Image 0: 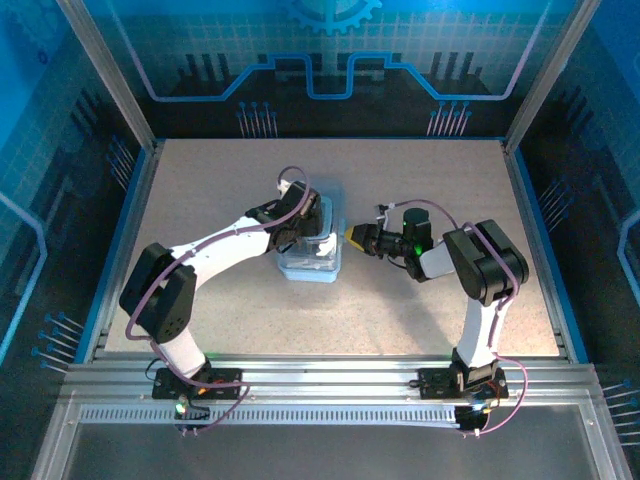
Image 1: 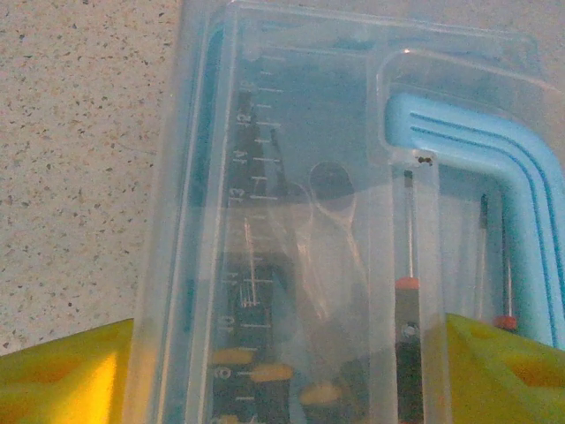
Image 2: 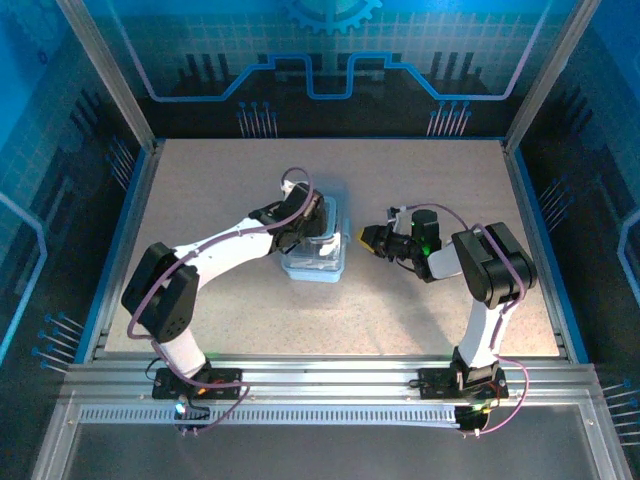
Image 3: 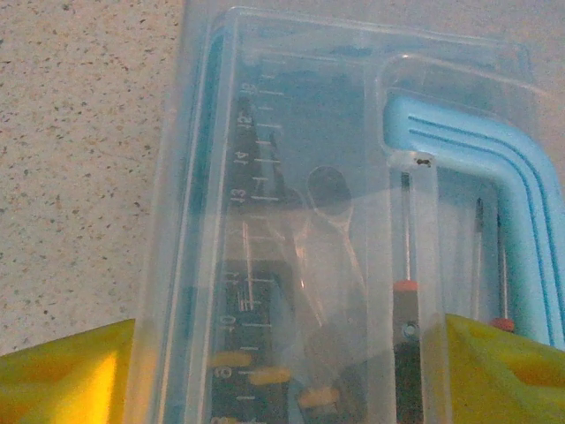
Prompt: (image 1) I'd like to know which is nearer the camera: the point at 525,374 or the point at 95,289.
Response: point at 525,374

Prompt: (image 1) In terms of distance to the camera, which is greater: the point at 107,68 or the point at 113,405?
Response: point at 107,68

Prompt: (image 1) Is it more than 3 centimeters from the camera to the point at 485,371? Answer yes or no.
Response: yes

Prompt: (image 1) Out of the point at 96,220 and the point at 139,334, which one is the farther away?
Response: point at 96,220

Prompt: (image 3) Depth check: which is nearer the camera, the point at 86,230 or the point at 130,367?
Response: point at 130,367

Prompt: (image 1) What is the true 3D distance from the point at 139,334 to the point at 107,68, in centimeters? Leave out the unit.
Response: 21

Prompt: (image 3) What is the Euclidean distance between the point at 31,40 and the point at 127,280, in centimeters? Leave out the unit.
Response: 18

